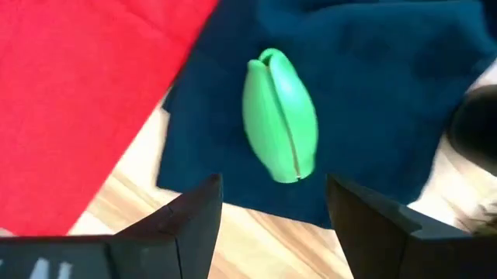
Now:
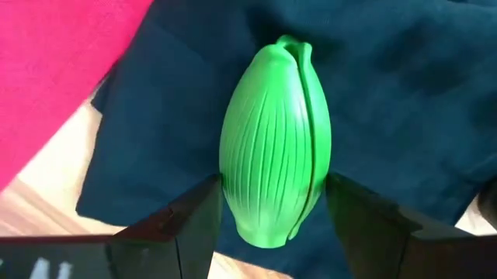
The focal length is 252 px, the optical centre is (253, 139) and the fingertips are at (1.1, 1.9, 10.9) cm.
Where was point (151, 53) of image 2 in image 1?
[197, 69]
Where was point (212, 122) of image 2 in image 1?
[239, 107]
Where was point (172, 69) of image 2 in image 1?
[211, 77]
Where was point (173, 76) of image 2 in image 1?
[212, 81]
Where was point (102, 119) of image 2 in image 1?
[170, 117]
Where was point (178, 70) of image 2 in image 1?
[215, 77]
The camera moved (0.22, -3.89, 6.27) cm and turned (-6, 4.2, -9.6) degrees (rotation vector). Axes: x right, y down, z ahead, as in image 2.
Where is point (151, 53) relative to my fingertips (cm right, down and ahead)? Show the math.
Same point in image 1: (197, 69)
Lens distortion: small
Without the rotation = (197, 69) rotated by (6, -4.2, 9.6) degrees = (190, 28)
Disparity in x = 190 − 151 = 39 px
Pixels from centre = 190 − 253 = -63 px
Depth = (focal length × move right − pixels from centre × move ahead) ÷ disparity = (252 × 0.22 − (-63) × 6.27) ÷ 39 = (55.44 − (-395.01)) ÷ 39 = 450.45 ÷ 39 = 11.5 cm
Right of the camera = (x − centre x) × depth ÷ focal length = (151 − 253) × 11.5 ÷ 252 = -4.7 cm
Down from the camera = (y − centre y) × depth ÷ focal length = (53 − 139) × 11.5 ÷ 252 = -3.9 cm
Offset = (right, down, depth) − fingertips = (-4.7, -3.9, 11.5) − (1.1, 1.9, 10.9) = (-5.8, -5.8, 0.6) cm
If I closed now, would that point be between the fingertips? no
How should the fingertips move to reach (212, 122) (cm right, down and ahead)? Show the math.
Same point in image 1: (239, 107)
Lens distortion: small
Without the rotation = (239, 107) rotated by (6, -4.2, 9.6) degrees = (228, 76)
Disparity in y = 76 − 122 = -46 px
Pixels from centre = 76 − 139 = -63 px
Depth = (focal length × move down − pixels from centre × move ahead) ÷ disparity = (252 × (-3.89) − (-63) × 6.27) ÷ (-46) = (-980.28 − (-395.01)) ÷ (-46) = -585.27 ÷ (-46) = 12.7 cm
Right of the camera = (x − centre x) × depth ÷ focal length = (212 − 253) × 12.7 ÷ 252 = -2.1 cm
Down from the camera = (y − centre y) × depth ÷ focal length = (122 − 139) × 12.7 ÷ 252 = -0.9 cm
Offset = (right, down, depth) − fingertips = (-2.1, -0.9, 12.7) − (1.1, 1.9, 10.9) = (-3.2, -2.8, 1.8) cm
If I closed now, would that point be between the fingertips? no
